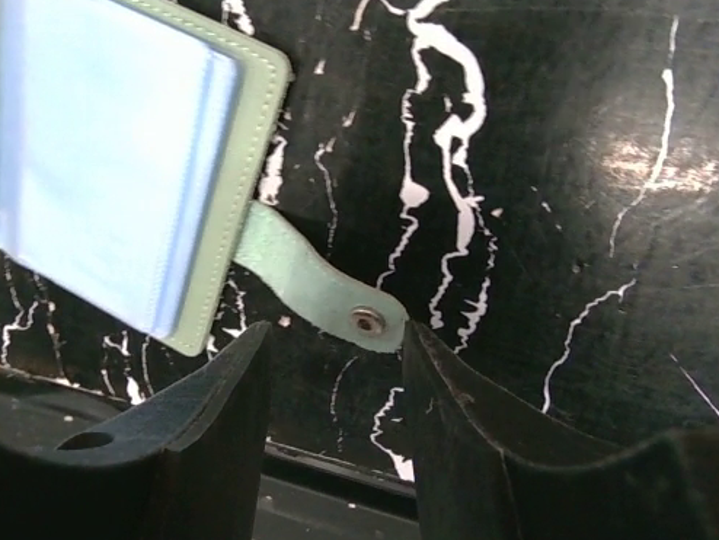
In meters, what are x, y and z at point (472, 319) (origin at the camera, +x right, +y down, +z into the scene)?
(0.031, 0.014, 0.161)

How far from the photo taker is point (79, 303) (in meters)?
0.200

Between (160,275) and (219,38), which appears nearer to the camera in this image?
(219,38)

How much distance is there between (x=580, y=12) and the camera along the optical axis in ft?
0.396

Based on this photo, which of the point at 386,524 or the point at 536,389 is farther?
the point at 386,524

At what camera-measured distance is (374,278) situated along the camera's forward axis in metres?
0.164

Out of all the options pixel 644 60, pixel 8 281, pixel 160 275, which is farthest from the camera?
pixel 8 281

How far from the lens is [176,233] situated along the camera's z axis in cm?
16.6

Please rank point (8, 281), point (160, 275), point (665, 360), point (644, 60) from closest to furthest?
point (644, 60) → point (665, 360) → point (160, 275) → point (8, 281)

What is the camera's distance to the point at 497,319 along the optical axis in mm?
159

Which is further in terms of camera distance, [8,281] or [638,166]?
[8,281]

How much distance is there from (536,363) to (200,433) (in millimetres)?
109

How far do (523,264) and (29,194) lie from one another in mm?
148

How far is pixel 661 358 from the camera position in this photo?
0.496ft

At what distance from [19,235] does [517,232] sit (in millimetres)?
154

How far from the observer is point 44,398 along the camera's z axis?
0.237 meters

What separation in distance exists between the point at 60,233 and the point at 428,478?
0.135 meters

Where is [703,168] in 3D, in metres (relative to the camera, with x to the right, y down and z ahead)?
(0.077, -0.023, 0.128)

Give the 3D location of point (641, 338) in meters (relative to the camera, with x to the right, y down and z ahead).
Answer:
(0.073, 0.018, 0.150)

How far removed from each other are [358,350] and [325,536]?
95 millimetres

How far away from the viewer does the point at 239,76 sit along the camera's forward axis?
14.0 centimetres

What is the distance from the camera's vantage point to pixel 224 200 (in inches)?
6.23

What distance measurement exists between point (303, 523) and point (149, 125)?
161 mm
